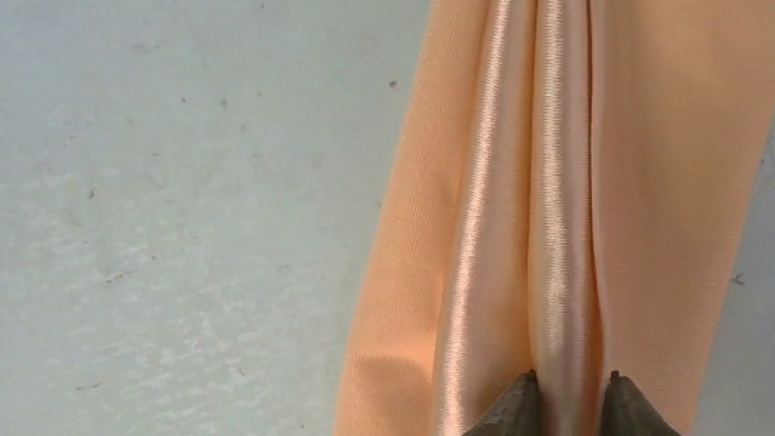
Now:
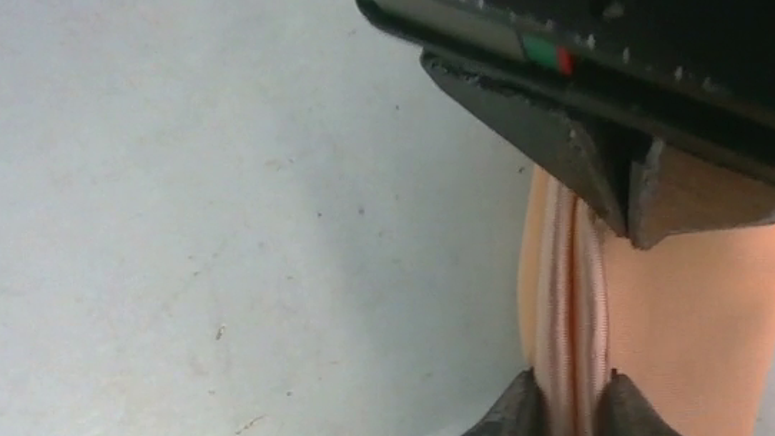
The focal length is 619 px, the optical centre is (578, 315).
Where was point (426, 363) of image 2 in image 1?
[285, 255]
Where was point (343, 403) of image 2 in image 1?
[204, 275]
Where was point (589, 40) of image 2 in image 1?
moved
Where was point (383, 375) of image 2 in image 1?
[242, 257]
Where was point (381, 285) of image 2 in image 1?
[242, 175]
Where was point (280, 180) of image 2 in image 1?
[148, 64]
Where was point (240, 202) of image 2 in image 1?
[111, 79]
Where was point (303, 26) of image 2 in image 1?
out of view
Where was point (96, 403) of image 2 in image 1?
out of view
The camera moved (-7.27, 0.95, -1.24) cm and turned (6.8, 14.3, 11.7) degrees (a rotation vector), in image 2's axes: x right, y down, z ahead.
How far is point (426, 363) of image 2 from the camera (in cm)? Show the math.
In image 1: (285, 255)
Lens distortion: small
Corrected for the turn = (285, 255) rotated by (-6.8, -14.3, -11.7) degrees = (66, 413)
Shift in x = 66 - 426 = -360 px
Pixels from centre = 66 - 578 = -512 px
Depth = (focal length * move right - pixels from centre * move ahead) / shift = (619 * (-7.27) - (-512) * (-1.24)) / (-360) = (-4500.13 - 634.88) / (-360) = -5135.01 / (-360) = 14.3 cm
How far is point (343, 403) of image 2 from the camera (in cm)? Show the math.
In image 1: (204, 275)
Lens distortion: small
Corrected for the turn = (204, 275) rotated by (-6.8, -14.3, -11.7) degrees = (-46, 460)
Shift in x = -46 - 343 = -389 px
Pixels from centre = -46 - 578 = -624 px
Depth = (focal length * move right - pixels from centre * move ahead) / shift = (619 * (-7.27) - (-624) * (-1.24)) / (-389) = (-4500.13 - 773.76) / (-389) = -5273.89 / (-389) = 13.6 cm
